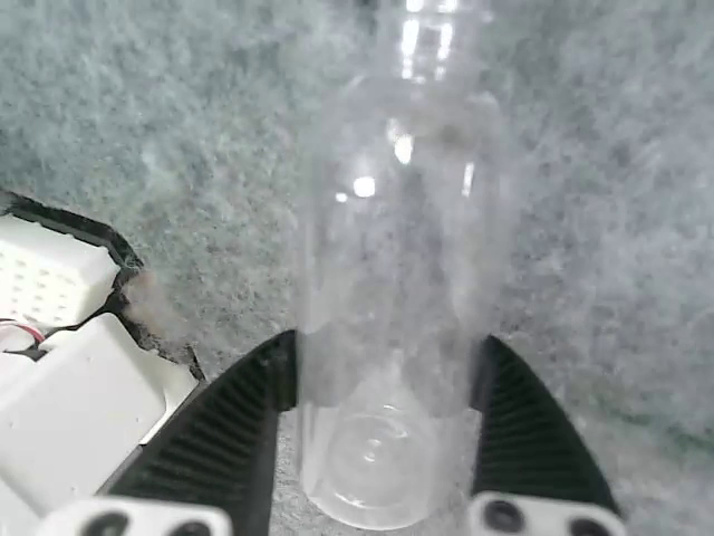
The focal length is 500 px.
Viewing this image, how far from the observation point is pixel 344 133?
4.60 inches

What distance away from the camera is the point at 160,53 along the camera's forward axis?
0.428ft

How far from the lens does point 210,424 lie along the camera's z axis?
9.9 cm

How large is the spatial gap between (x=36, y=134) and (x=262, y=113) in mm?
87

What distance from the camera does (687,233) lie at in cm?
11.2

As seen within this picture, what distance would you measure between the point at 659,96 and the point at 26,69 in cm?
17.0

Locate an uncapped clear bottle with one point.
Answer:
(391, 223)

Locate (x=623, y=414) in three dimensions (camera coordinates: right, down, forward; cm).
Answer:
(7.3, 4.1, 14.4)

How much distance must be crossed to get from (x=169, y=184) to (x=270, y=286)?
0.044m

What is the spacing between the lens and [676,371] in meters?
0.131

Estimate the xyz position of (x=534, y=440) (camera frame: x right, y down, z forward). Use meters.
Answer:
(0.031, 0.032, 0.095)

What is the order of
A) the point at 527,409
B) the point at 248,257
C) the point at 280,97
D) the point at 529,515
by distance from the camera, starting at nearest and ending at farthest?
the point at 529,515 < the point at 527,409 < the point at 280,97 < the point at 248,257

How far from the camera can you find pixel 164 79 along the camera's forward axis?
0.134 metres

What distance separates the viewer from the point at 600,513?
0.077 meters

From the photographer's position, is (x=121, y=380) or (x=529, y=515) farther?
(x=121, y=380)

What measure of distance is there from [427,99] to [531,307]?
0.063 meters

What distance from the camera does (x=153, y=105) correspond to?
14.0 centimetres

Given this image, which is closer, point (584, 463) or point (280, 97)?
point (584, 463)
